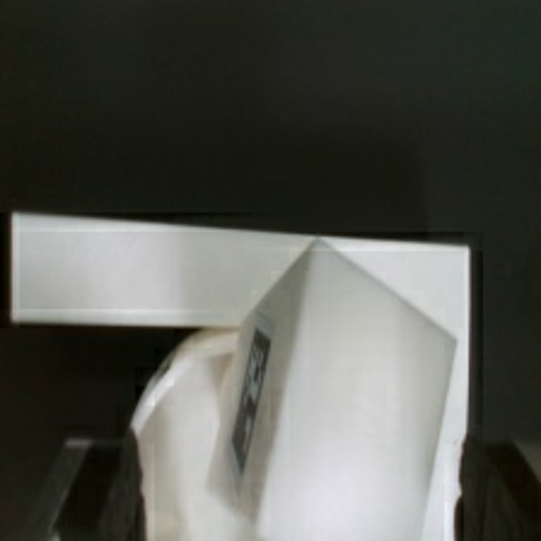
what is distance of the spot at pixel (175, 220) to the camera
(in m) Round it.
Approximately 0.16 m.

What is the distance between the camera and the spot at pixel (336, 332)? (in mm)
It's 76 mm away.

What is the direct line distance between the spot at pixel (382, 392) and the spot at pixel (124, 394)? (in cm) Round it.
Close to 12 cm.

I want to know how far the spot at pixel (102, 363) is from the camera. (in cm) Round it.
Around 16 cm.

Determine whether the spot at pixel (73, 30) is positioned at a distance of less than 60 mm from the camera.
No.

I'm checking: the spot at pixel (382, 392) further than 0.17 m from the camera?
No.

